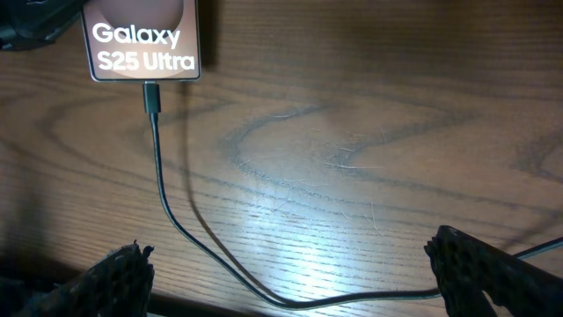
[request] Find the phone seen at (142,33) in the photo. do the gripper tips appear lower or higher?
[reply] Lower
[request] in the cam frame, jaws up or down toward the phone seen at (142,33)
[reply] Up
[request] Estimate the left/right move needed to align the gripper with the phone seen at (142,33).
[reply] Left by 9.9 cm
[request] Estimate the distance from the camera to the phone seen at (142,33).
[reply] 20.2 cm
